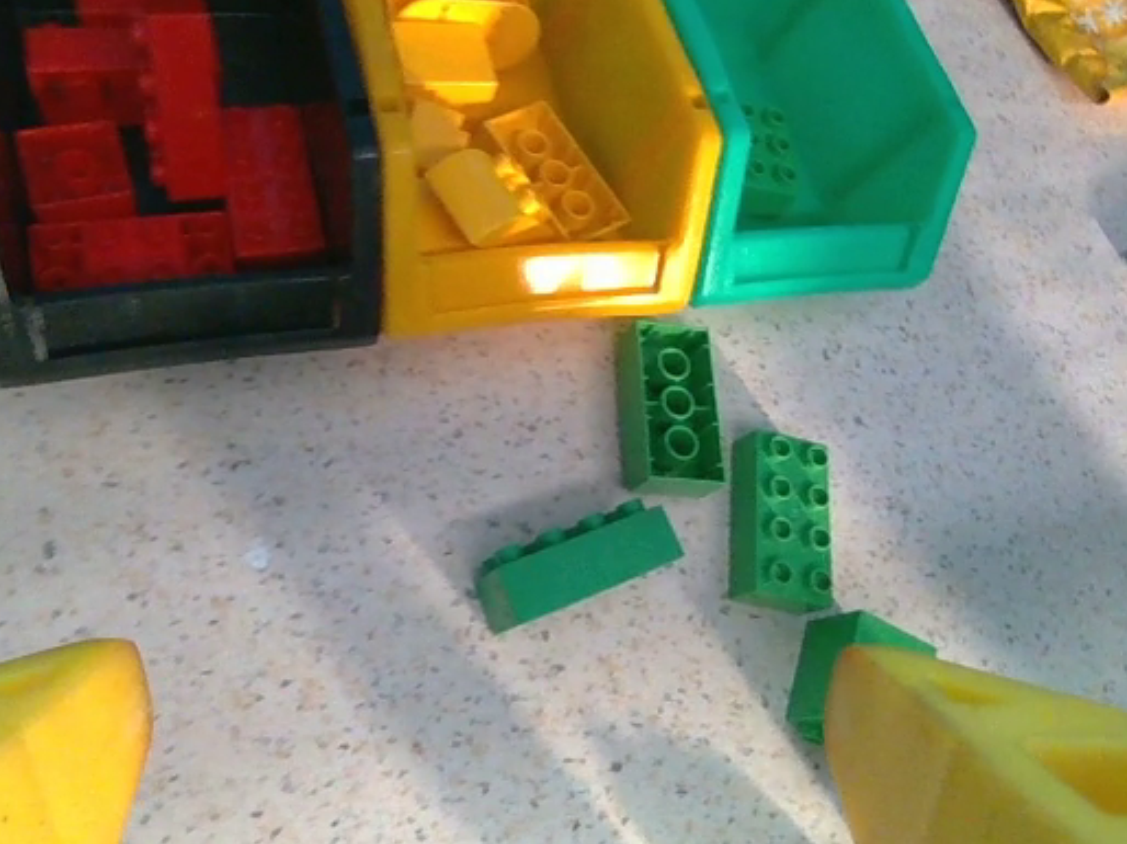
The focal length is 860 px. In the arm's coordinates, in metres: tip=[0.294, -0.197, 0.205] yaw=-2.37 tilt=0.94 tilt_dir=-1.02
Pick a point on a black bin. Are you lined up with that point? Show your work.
Black bin: pixel (165, 325)
Spot straight below the gripper: (306, 744)
Offset right in the picture ≈ -0.059 m
Offset up in the picture ≈ 0.119 m
Picture right, in the arm's axes = (cos(yaw), sin(yaw)) = (cos(-2.37), sin(-2.37)) = (-0.717, -0.697)
Picture up, in the arm's axes = (-sin(yaw), cos(yaw)) = (0.697, -0.717)
Move = offset right * picture right + offset up * picture up = -0.059 * (-0.717, -0.697) + 0.119 * (0.697, -0.717) = (0.125, -0.044) m
New position = tip + move = (0.294, -0.197) + (0.125, -0.044) = (0.419, -0.241) m
Length of the move = sqrt(0.125^2 + (-0.044)^2) = 0.133 m
Lined up (within 0.02 m)? 0.133 >= 0.02, so no
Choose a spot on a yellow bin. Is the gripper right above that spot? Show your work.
Yellow bin: pixel (516, 281)
Spot straight below the gripper: (306, 744)
Offset right in the picture ≈ 0.055 m
Offset up in the picture ≈ 0.149 m
Picture right, in the arm's axes = (cos(yaw), sin(yaw)) = (cos(-2.37), sin(-2.37)) = (-0.717, -0.697)
Picture up, in the arm's axes = (-sin(yaw), cos(yaw)) = (0.697, -0.717)
Move = offset right * picture right + offset up * picture up = 0.055 * (-0.717, -0.697) + 0.149 * (0.697, -0.717) = (0.064, -0.145) m
New position = tip + move = (0.294, -0.197) + (0.064, -0.145) = (0.358, -0.342) m
Length of the move = sqrt(0.064^2 + (-0.145)^2) = 0.158 m
Lined up (within 0.02 m)? 0.158 >= 0.02, so no
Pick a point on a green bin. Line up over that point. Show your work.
Green bin: pixel (825, 259)
Spot straight below the gripper: (306, 744)
Offset right in the picture ≈ 0.186 m
Offset up in the picture ≈ 0.183 m
Picture right, in the arm's axes = (cos(yaw), sin(yaw)) = (cos(-2.37), sin(-2.37)) = (-0.717, -0.697)
Picture up, in the arm's axes = (-sin(yaw), cos(yaw)) = (0.697, -0.717)
Move = offset right * picture right + offset up * picture up = 0.186 * (-0.717, -0.697) + 0.183 * (0.697, -0.717) = (-0.006, -0.261) m
New position = tip + move = (0.294, -0.197) + (-0.006, -0.261) = (0.288, -0.458) m
Length of the move = sqrt((-0.006)^2 + (-0.261)^2) = 0.261 m
Already lined up (within 0.02 m)? 0.261 >= 0.02, so no
